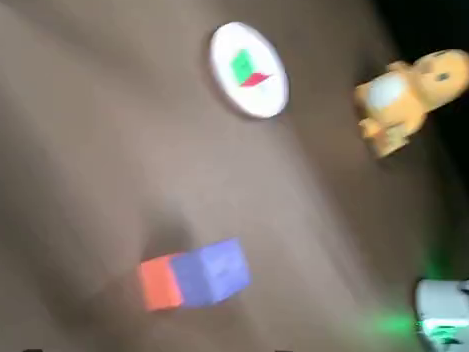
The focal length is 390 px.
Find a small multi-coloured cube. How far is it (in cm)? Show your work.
Position in the image: (199, 277)
Edge pixels: (188, 252), (202, 306)
Span in pixels = sqrt((202 - 188)^2 + (306 - 252)^2) = 56 px
Physical span ≈ 6.1 cm
Depth = focal length * physical span / span in pixels = 390 * 6.1 / 56 = 42.5 cm
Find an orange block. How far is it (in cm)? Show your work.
Position in the image: (162, 294)
Edge pixels: (156, 258), (164, 308)
Span in pixels = sqrt((164 - 156)^2 + (308 - 258)^2) = 51 px
Physical span ≈ 6.2 cm
Depth = focal length * physical span / span in pixels = 390 * 6.2 / 51 = 47.4 cm
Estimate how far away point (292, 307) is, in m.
0.665
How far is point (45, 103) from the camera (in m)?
0.475
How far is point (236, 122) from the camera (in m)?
0.685
